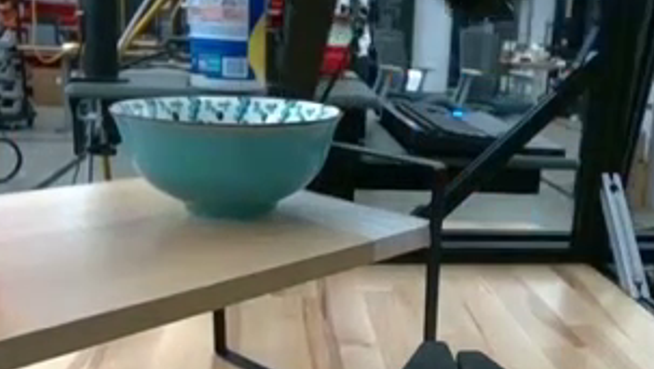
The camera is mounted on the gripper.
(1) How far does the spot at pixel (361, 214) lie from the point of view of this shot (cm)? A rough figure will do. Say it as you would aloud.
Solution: Forty centimetres.
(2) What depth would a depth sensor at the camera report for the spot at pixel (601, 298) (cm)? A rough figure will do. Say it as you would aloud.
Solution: Sixty centimetres.
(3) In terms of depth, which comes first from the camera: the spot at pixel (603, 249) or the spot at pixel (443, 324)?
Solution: The spot at pixel (443, 324).
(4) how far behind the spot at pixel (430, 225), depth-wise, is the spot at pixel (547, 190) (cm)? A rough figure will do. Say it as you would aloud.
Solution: Forty-six centimetres.
